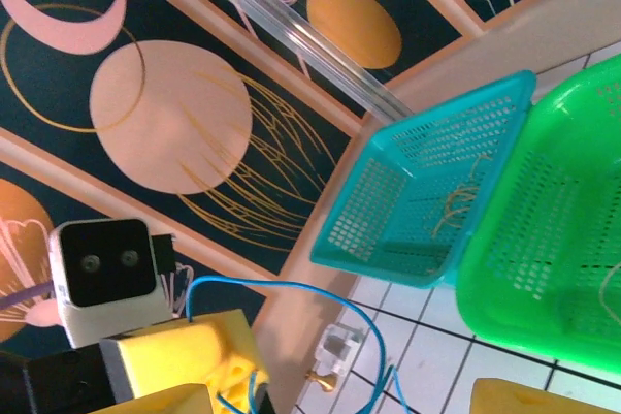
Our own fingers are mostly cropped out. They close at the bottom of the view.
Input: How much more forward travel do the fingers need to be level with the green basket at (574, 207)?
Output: Along the gripper's pointing direction, the green basket at (574, 207) lies ahead of the fingertips by 30.9 centimeters.
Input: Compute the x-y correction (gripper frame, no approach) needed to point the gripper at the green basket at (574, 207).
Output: The sideways and vertical offset from the gripper's axis to the green basket at (574, 207) is 23.7 centimeters right and 6.5 centimeters down.
